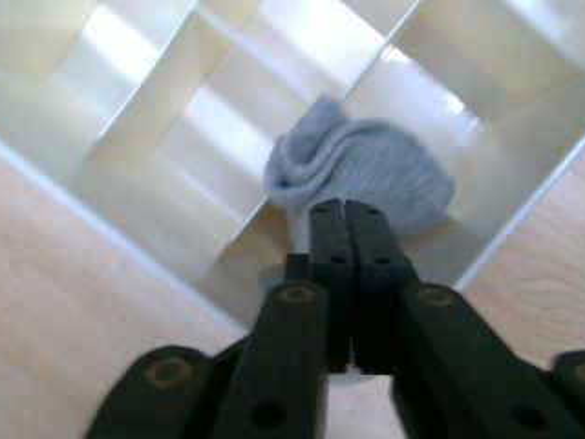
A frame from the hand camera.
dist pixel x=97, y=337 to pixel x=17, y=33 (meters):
0.14
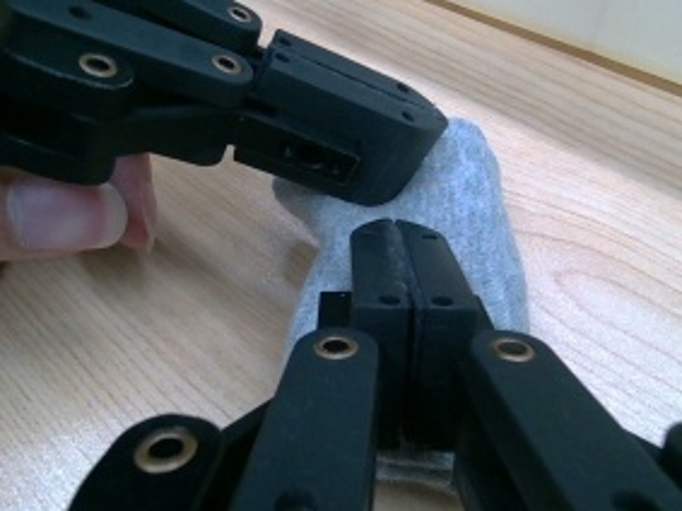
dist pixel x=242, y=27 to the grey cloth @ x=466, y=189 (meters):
0.06
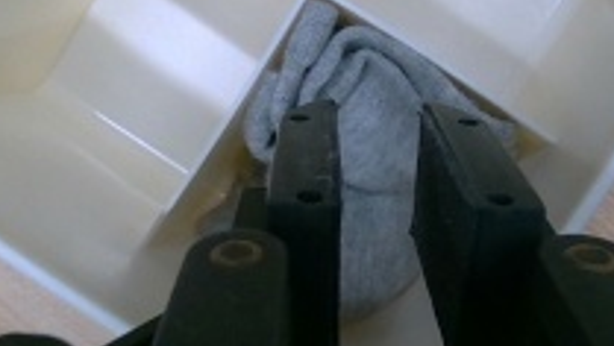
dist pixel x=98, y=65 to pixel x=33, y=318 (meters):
0.08
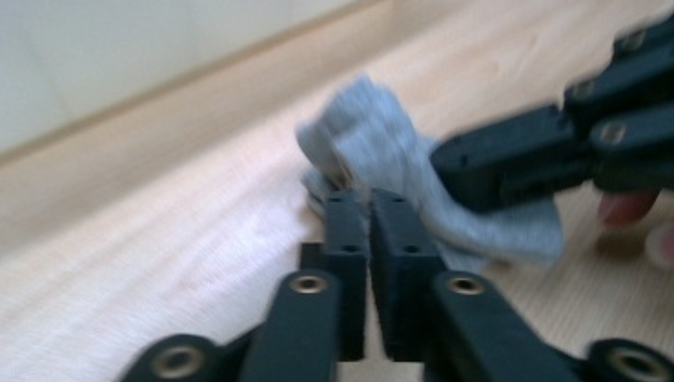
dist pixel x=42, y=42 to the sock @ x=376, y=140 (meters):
0.11
